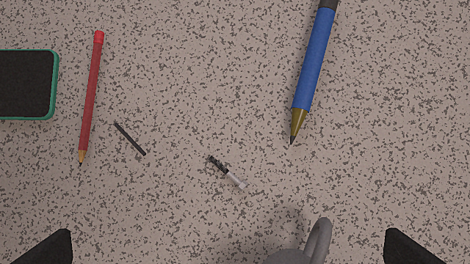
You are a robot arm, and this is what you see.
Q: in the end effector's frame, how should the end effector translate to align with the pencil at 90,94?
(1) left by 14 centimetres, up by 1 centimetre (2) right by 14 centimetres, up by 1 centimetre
(1)
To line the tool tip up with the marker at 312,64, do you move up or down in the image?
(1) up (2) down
(1)
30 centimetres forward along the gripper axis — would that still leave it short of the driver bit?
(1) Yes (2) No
(2)
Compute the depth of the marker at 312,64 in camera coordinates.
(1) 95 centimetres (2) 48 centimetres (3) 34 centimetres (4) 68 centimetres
(3)
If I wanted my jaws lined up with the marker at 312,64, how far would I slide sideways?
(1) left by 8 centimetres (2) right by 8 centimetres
(2)
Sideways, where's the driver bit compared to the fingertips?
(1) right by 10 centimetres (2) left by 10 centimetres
(2)
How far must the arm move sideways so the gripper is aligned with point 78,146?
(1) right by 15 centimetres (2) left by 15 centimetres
(2)
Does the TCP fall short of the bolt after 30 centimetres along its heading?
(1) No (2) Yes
(1)
